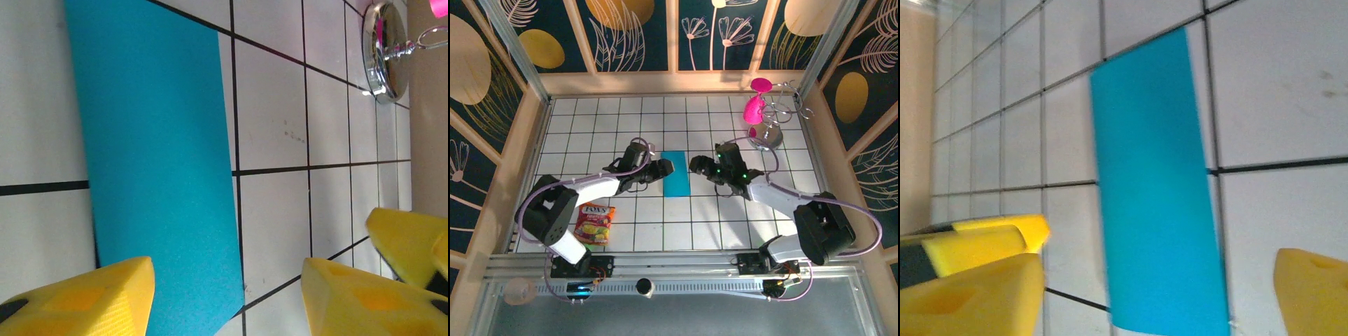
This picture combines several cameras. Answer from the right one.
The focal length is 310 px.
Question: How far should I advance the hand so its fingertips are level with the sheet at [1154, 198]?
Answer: Around 11.1 centimetres forward.

